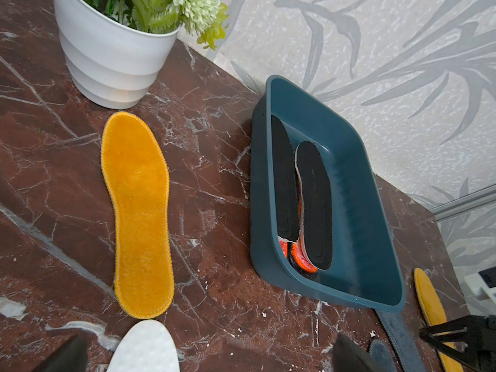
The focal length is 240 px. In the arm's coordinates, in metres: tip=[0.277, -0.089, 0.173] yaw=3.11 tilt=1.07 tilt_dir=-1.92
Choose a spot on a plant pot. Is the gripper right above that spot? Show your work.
Plant pot: pixel (116, 57)
Where the gripper would land: (123, 355)
Gap right in the image ~ -0.068 m
Gap up in the image ~ 0.243 m
Image right, in the arm's axes = (cos(yaw), sin(yaw)) = (cos(3.11), sin(3.11)) = (-1.000, 0.032)
Image up, in the arm's axes = (-sin(yaw), cos(yaw)) = (-0.032, -1.000)
Move = gap right * image right + gap up * image up = -0.068 * (-1.000, 0.032) + 0.243 * (-0.032, -1.000) = (0.060, -0.245) m
Goal = tip + move = (0.277, -0.089) + (0.060, -0.245) = (0.337, -0.334) m
Distance to move = sqrt(0.060**2 + (-0.245)**2) = 0.252 m
Lined up (within 0.02 m)? 0.252 >= 0.02, so no
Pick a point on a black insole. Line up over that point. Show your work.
Black insole: pixel (315, 188)
Where the gripper would land: (123, 355)
Gap right in the image ~ 0.269 m
Gap up in the image ~ 0.235 m
Image right, in the arm's axes = (cos(yaw), sin(yaw)) = (cos(3.11), sin(3.11)) = (-1.000, 0.032)
Image up, in the arm's axes = (-sin(yaw), cos(yaw)) = (-0.032, -1.000)
Move = gap right * image right + gap up * image up = 0.269 * (-1.000, 0.032) + 0.235 * (-0.032, -1.000) = (-0.277, -0.226) m
Goal = tip + move = (0.277, -0.089) + (-0.277, -0.226) = (0.000, -0.315) m
Distance to move = sqrt((-0.277)**2 + (-0.226)**2) = 0.357 m
Lined up before moving (within 0.02 m)? 0.357 >= 0.02, so no
